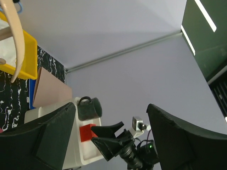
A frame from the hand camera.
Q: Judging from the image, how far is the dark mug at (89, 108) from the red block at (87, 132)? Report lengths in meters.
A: 0.095 m
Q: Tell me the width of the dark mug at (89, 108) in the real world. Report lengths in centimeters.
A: 10.8 cm
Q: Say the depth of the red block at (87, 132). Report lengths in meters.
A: 0.540 m
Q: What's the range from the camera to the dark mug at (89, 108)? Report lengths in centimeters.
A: 56.9 cm
